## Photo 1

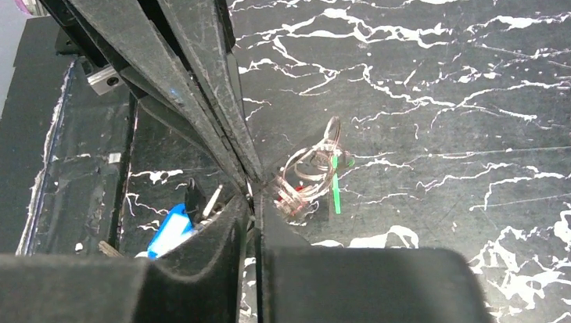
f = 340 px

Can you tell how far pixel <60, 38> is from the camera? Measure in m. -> 0.324
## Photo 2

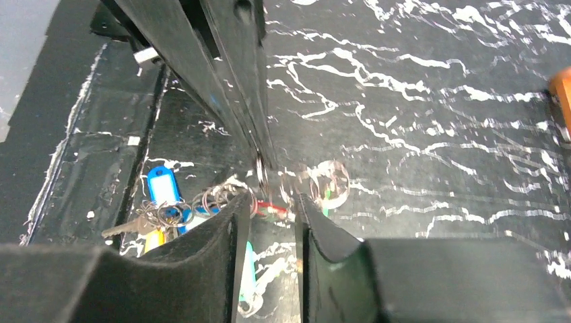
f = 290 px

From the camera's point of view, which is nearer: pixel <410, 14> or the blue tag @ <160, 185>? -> blue tag @ <160, 185>
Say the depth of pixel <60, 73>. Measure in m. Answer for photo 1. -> 0.310
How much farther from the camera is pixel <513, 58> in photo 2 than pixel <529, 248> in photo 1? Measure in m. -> 0.124
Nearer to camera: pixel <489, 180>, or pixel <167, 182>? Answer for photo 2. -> pixel <167, 182>
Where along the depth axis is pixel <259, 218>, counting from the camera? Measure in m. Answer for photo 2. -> 0.260
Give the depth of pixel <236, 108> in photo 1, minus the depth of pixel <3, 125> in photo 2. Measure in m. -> -0.134
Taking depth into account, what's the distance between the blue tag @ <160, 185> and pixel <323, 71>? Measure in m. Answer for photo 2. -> 0.206
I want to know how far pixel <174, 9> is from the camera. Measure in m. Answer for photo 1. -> 0.115
